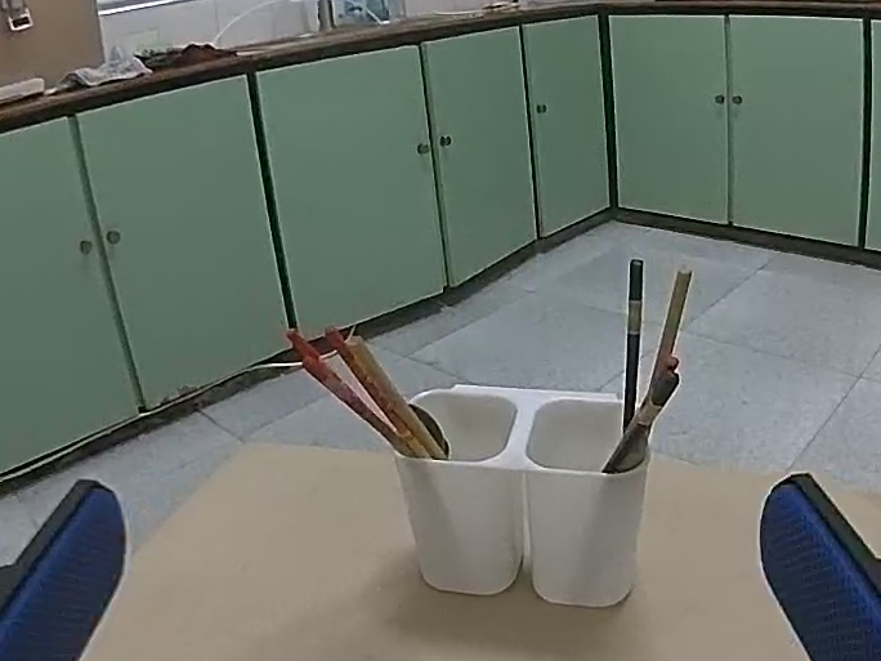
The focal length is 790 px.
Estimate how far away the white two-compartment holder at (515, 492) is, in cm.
44.9
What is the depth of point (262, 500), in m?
0.599
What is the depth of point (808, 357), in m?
1.673
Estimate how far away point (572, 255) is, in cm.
248.2
